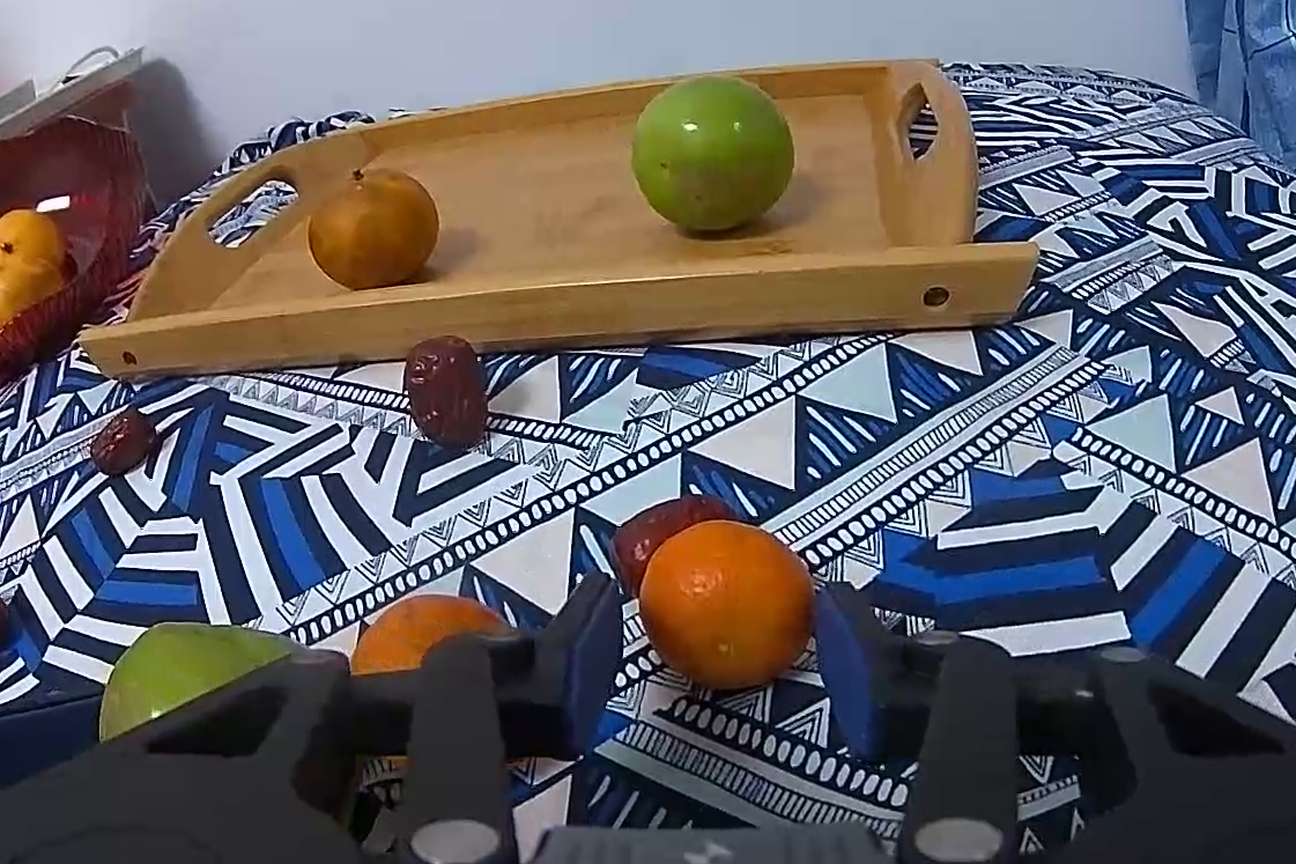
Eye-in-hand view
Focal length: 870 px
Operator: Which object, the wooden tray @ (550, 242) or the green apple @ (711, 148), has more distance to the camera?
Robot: The wooden tray.
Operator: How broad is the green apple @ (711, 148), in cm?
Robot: 5.8cm.
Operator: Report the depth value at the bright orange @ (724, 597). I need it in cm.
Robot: 14.1cm.
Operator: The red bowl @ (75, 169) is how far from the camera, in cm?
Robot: 46.5cm.
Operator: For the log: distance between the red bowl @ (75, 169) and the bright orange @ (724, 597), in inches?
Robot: 22.9in.
